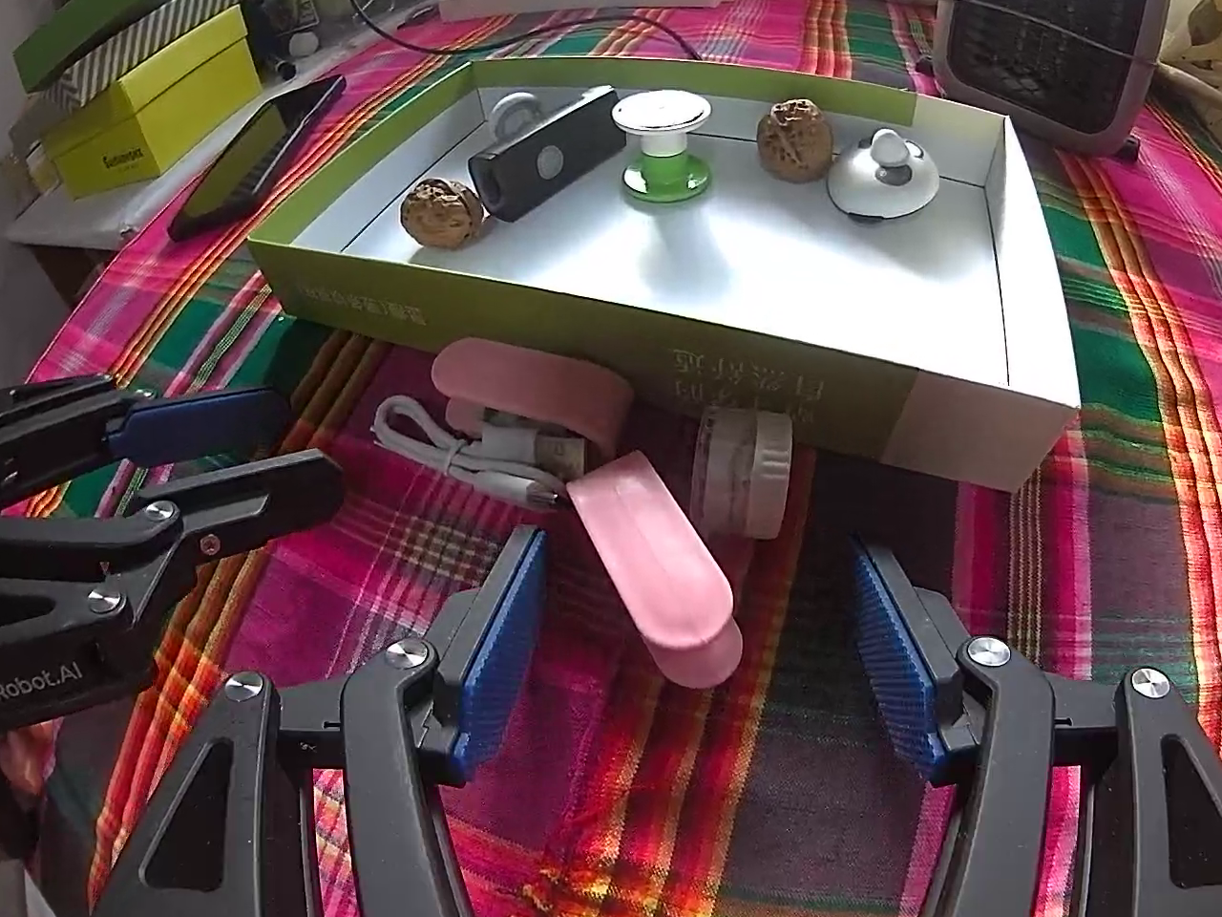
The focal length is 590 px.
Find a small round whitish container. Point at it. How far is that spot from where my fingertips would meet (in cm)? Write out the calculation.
Where the fingertips would meet: at (695, 550), depth: about 12.9 cm
Small round whitish container: at (743, 475), depth: about 10.9 cm
Ahead = object depth - fingertip depth = 10.9 - 12.9 = -2.0 cm
Right of the fingertips: about 0.9 cm
Down from the fingertips: about -2.0 cm
Total distance = sqrt(ahead^2 + right^2 + down^2) = sqrt((-2.0)^2 + 0.9^2 + (-2.0)^2) = 3.0 cm
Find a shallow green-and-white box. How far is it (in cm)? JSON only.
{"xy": [771, 370], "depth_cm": 12.0}
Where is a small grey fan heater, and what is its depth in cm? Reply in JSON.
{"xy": [1053, 16], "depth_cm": 19.6}
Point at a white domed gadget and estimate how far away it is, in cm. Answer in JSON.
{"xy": [881, 179], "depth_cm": 18.3}
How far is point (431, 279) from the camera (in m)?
0.132
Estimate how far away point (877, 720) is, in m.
0.100
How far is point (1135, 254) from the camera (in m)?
0.191
